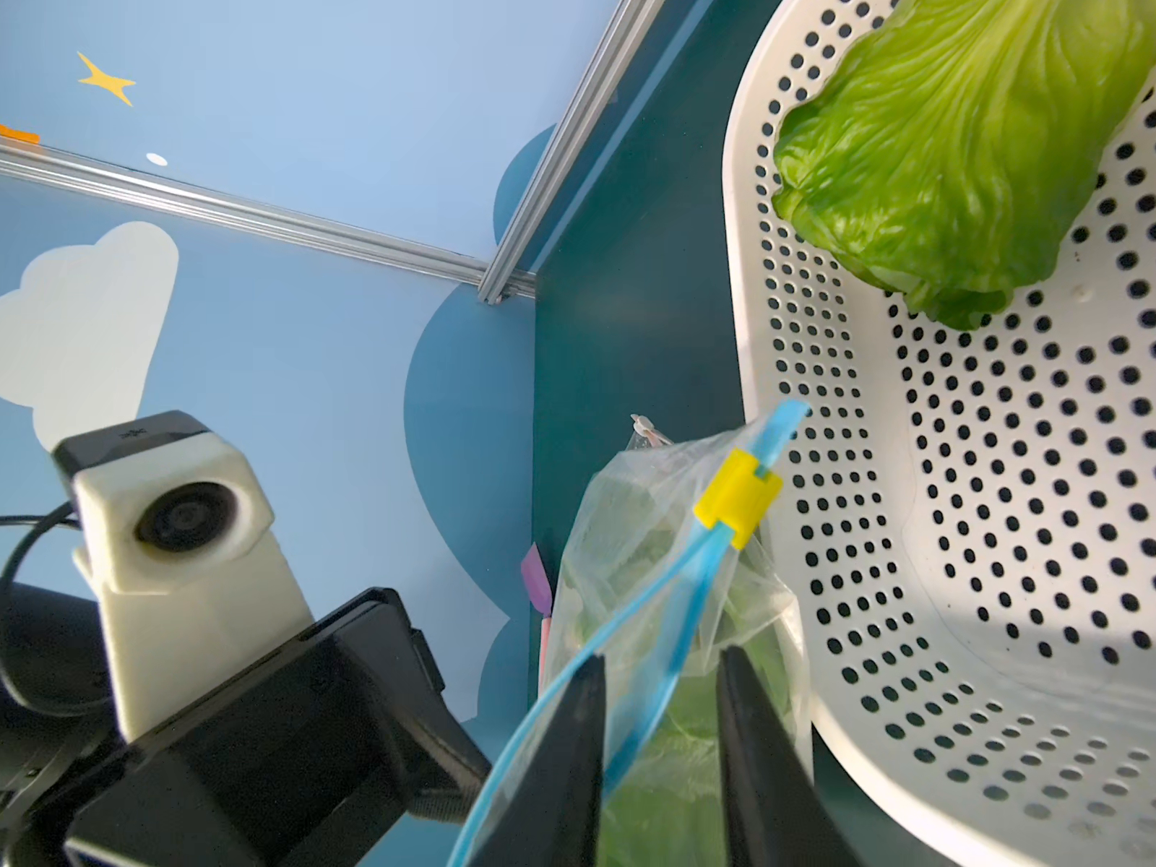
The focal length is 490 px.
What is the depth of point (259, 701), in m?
0.142
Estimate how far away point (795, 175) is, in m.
0.198
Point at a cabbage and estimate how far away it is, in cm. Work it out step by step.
Position in the image: (936, 160)
Edge pixels: (849, 50), (1095, 178)
Apparent span = sqrt((1095 - 849)^2 + (178 - 50)^2) = 277 px
Actual span ≈ 9.8 cm
Depth = focal length * actual span / apparent span = 490 * 9.8 / 277 = 17.3 cm
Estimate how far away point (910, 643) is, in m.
0.229
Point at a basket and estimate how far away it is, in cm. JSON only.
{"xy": [1052, 528], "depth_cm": 20.7}
